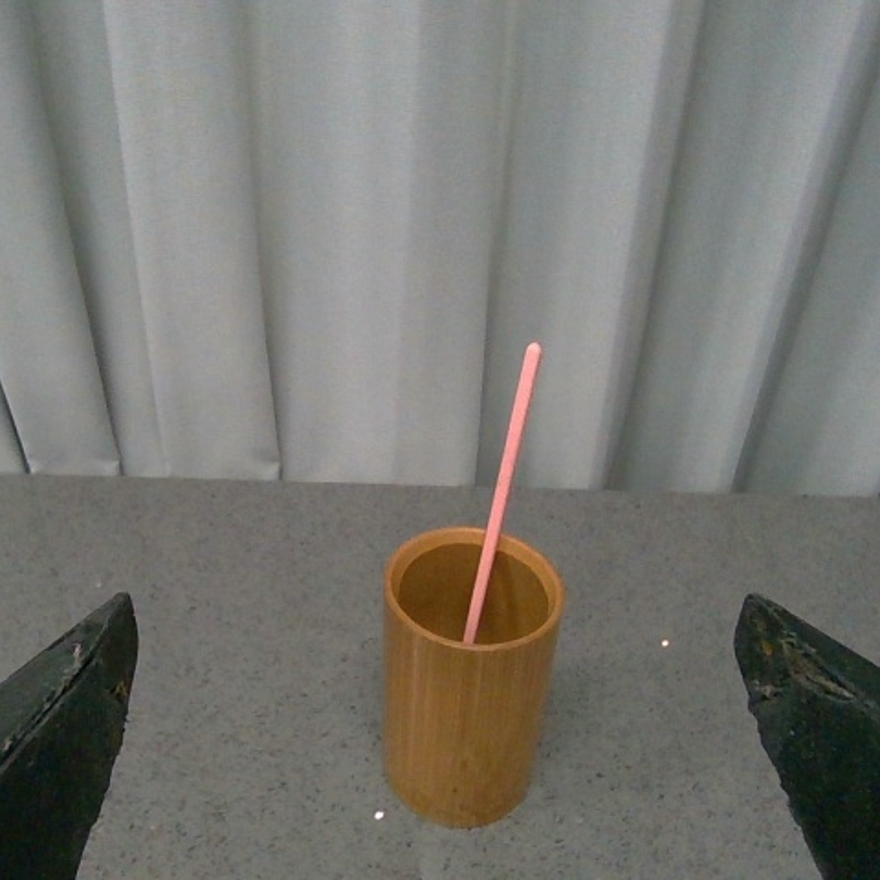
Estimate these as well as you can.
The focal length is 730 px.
Operator: Is the round bamboo holder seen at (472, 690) higher or lower than the gripper's aim point in the wrist camera, and by what distance (centimeters)?
Robot: 17.7 down
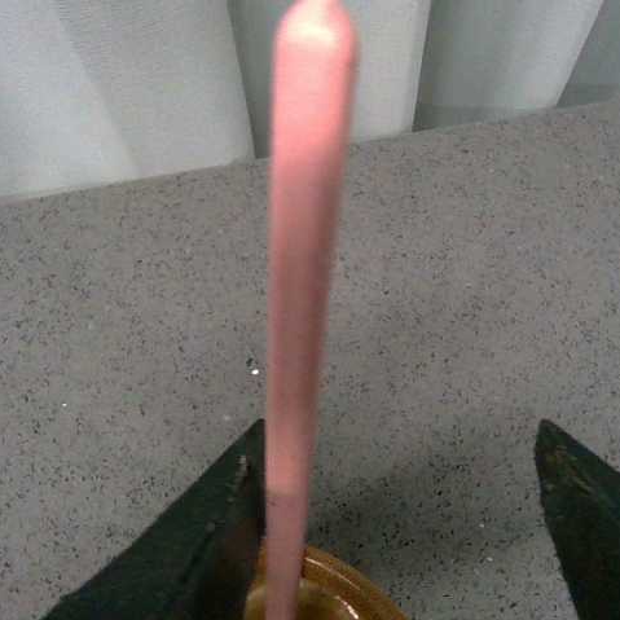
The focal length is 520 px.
Operator: Is the chopstick seen at (308, 259) higher or lower than the gripper's aim point in the wrist camera, and by what distance (centimeters)?
Robot: 4.9 up
